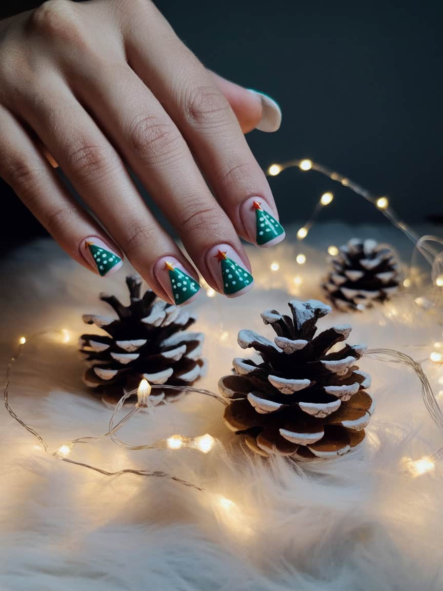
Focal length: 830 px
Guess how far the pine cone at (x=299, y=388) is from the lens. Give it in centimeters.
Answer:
Roughly 28.3 cm from the viewpoint.
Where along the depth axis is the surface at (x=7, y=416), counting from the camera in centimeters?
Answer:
Close to 31.4 cm.
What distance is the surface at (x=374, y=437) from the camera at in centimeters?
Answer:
Roughly 29.5 cm.
